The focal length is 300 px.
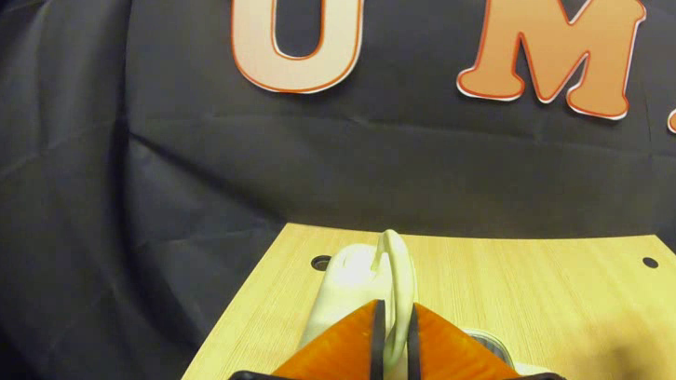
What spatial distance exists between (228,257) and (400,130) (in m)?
0.66

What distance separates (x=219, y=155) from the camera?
0.73m

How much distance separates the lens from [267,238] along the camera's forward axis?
87.3 cm

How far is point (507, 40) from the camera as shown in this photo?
0.40m

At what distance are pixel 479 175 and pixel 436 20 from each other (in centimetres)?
37.8

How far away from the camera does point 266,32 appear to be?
513mm

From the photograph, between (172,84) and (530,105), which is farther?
(172,84)

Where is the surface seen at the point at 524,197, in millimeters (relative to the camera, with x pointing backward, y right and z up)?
(-593, 429, -25)

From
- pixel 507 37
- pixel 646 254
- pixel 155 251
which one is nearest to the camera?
pixel 507 37

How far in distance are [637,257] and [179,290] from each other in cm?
138.8

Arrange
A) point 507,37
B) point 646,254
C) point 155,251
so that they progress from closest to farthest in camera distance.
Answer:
point 507,37
point 646,254
point 155,251

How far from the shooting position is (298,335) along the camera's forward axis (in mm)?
481

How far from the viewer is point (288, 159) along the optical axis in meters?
0.69

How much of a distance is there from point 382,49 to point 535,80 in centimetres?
29.7

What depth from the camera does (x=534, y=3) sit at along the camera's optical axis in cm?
33.4

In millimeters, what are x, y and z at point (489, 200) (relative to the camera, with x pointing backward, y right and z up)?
(-623, 347, -31)

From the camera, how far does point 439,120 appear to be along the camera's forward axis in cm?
53.9

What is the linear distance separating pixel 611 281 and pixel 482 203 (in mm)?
414

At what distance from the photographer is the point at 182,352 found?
779 millimetres

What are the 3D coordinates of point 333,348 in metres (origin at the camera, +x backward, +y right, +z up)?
(-0.099, -0.005, -0.068)

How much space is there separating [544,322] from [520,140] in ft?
1.41
